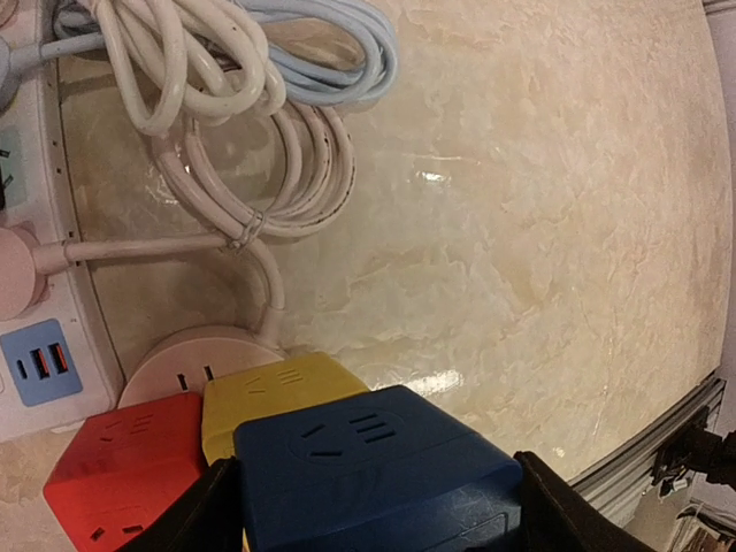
sensor-to-blue cube socket @ 368,460 distance: 3.3 inches.
camera range to the yellow cube @ 270,391: 5.7 inches.
estimated 3D distance, the blue cube socket @ 368,460 to the yellow cube @ 270,391: 2.7 inches.
camera proximity the white power strip @ 52,311 vs the red cube @ 121,466: The red cube.
distance to the point at 603,326 minus distance to the point at 499,66: 3.1 inches.
depth reading for the point at 383,54: 7.8 inches.
camera proximity the point at 303,209 vs the point at 534,244: The point at 303,209.
the red cube @ 121,466 / the white power strip @ 52,311 distance: 3.5 inches.
